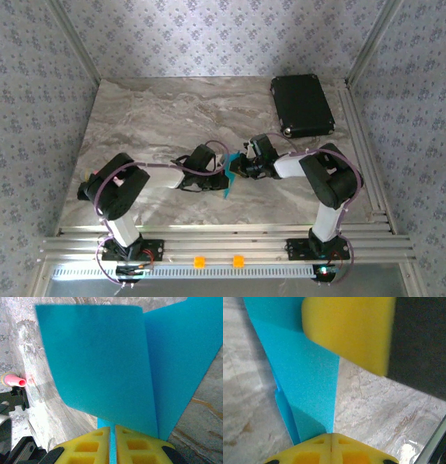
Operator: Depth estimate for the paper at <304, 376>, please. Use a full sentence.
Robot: The paper at <304, 376> has a depth from the camera of 7.7 cm.
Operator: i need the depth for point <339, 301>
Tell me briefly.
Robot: The camera sees point <339, 301> at a depth of 5.2 cm.
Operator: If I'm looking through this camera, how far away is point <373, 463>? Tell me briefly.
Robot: The photo places point <373, 463> at a depth of 6.1 cm.
